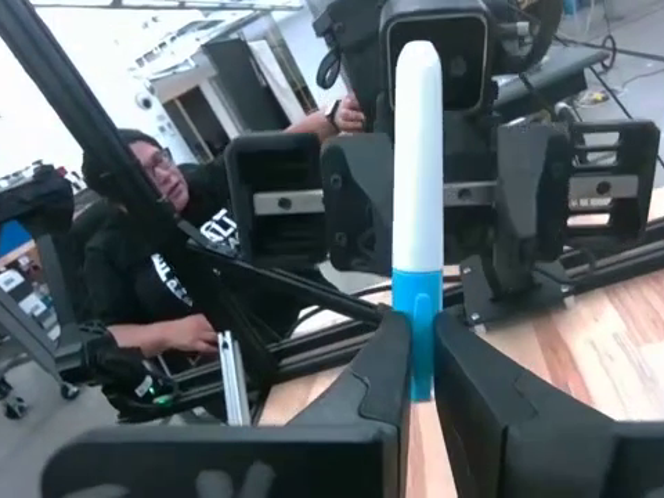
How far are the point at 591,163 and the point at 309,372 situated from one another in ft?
1.64

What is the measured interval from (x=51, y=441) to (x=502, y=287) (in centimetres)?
304.6

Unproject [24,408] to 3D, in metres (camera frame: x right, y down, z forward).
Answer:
(-2.145, 1.121, 3.336)

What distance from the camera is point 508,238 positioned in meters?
0.13

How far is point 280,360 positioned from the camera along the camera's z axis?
25.96 inches

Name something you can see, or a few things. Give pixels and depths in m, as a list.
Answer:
- marker (415, 180): 0.099 m
- table (652, 332): 0.404 m

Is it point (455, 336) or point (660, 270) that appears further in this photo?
point (660, 270)

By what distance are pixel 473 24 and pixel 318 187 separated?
9.7 cm

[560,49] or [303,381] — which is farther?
[560,49]

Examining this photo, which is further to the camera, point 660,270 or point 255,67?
point 255,67

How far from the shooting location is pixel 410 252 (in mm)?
100

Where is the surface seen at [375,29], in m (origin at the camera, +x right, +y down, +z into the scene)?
(0.024, -0.119, 0.242)

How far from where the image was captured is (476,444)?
6.8 cm

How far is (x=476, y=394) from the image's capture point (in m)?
0.07

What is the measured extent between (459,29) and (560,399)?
172 millimetres

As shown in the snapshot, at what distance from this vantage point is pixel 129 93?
12.748 ft

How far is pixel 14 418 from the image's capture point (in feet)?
10.72

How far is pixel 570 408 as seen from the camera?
5.8cm
